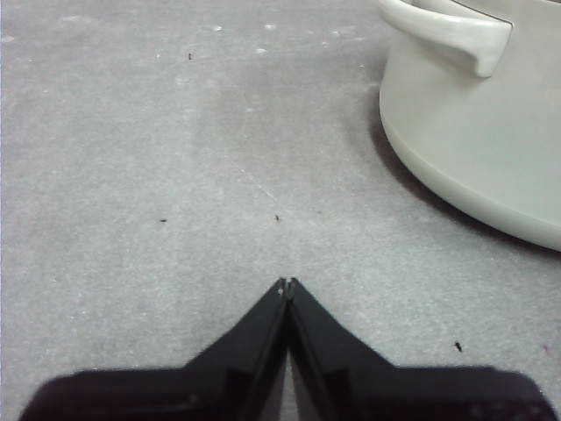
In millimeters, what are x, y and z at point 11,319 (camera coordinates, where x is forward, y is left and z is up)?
(201, 139, -55)

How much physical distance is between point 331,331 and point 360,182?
19.8cm

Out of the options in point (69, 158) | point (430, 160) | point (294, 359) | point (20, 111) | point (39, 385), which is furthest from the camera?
point (20, 111)

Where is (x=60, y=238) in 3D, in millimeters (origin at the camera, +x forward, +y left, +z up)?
(240, 135, -16)

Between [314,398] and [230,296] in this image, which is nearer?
[314,398]

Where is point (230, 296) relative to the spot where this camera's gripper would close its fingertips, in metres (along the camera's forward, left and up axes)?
(0.080, 0.030, -0.019)

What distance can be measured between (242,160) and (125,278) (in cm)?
12.2

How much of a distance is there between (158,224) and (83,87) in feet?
0.67

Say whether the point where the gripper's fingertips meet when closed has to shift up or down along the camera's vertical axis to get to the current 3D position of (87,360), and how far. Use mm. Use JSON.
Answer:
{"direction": "down", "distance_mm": 43}

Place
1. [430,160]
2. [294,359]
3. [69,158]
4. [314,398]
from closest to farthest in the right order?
1. [314,398]
2. [294,359]
3. [430,160]
4. [69,158]

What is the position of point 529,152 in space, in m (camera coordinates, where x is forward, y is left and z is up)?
(0.192, -0.116, 0.028)

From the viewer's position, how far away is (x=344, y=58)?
16.80 inches

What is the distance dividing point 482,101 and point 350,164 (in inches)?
4.40

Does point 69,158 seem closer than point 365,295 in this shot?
No

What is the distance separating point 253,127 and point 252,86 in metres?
0.07

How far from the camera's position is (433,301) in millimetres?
213

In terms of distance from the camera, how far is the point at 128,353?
7.47 inches

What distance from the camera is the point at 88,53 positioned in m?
0.43

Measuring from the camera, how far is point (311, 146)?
312 millimetres

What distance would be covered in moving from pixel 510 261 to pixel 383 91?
0.14 metres

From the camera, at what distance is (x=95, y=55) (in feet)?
1.38

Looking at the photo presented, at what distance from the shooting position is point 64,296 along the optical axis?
212mm

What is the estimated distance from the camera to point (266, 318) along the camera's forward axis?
0.10 metres

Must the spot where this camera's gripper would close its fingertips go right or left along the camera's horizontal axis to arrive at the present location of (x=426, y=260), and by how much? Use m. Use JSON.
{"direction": "right", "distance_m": 0.081}

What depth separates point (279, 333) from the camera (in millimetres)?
104

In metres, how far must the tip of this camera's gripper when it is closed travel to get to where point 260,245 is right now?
0.11

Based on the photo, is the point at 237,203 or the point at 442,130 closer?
the point at 442,130
